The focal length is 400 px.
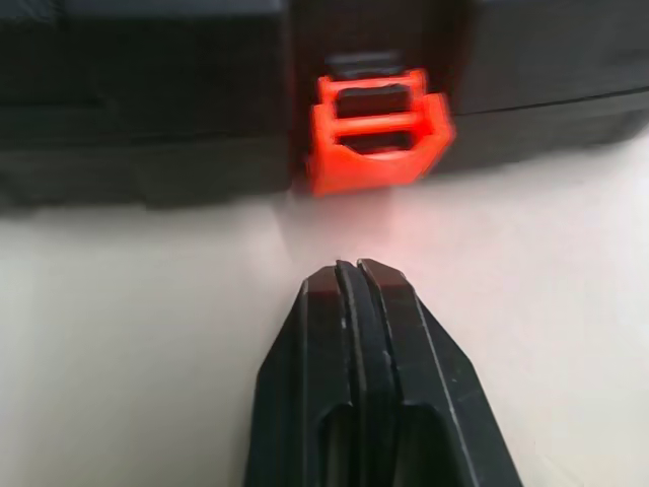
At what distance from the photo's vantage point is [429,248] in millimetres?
107

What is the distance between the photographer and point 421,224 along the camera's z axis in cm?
11.0

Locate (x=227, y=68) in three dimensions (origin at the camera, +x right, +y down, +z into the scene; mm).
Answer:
(-17, -31, 71)

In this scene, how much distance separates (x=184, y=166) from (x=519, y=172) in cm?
9.6

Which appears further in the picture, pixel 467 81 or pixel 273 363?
pixel 467 81

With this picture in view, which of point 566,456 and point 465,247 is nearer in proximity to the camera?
point 566,456

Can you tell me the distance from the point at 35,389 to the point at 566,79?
133 mm

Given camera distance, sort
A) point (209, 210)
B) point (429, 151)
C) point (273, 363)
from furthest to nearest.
point (209, 210), point (429, 151), point (273, 363)

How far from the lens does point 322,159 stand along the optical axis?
0.269ft

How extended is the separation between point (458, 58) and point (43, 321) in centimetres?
10.8

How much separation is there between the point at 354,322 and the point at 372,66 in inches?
2.10

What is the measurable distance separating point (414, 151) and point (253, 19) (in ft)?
0.132

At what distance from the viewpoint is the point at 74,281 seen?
3.77 inches

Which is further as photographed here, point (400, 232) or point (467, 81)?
point (400, 232)

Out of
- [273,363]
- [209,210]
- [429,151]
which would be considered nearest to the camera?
[273,363]

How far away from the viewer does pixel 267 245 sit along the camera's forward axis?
0.342 feet

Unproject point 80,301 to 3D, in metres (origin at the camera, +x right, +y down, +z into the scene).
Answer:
(-0.057, 0.014, 0.093)

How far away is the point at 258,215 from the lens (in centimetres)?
10.8

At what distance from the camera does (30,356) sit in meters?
0.087

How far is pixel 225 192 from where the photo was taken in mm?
103

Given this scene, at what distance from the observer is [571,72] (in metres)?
0.086

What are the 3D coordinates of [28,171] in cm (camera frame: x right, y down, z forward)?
(-6.4, -1.6, 8.6)
